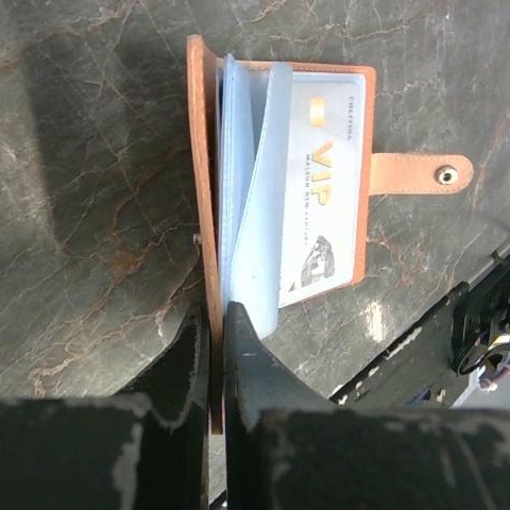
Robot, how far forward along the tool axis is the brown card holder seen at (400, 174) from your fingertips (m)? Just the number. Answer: 0.096
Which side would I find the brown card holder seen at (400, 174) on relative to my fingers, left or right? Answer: right
